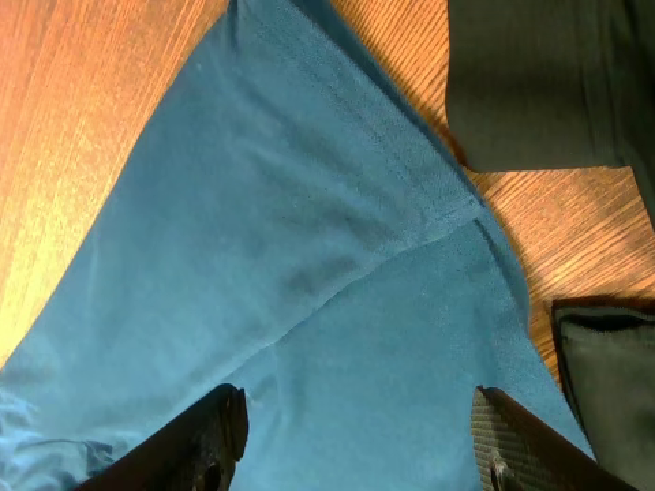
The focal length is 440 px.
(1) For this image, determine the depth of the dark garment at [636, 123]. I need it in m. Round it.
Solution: Approximately 0.16 m.
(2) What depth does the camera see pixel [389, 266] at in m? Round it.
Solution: That's 0.25 m.
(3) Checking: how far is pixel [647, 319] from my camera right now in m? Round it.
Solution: I'd estimate 0.19 m.
